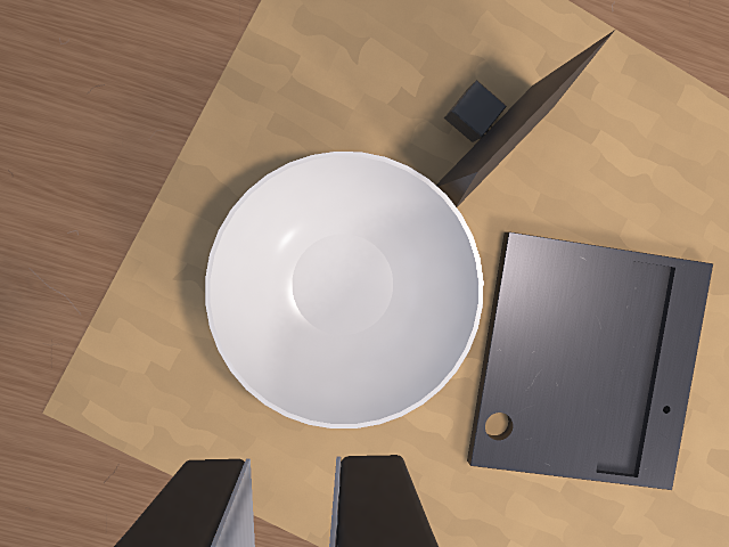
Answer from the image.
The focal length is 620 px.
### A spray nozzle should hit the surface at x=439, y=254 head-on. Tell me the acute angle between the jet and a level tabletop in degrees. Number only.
37

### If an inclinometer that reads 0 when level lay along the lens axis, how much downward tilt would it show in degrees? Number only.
84

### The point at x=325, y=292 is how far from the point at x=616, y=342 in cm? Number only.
21.9

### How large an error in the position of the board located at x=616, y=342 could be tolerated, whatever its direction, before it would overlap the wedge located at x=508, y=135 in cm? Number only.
3.8

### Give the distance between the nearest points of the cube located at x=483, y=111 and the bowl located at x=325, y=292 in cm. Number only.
5.9

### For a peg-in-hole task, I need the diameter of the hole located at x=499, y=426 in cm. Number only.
2.1

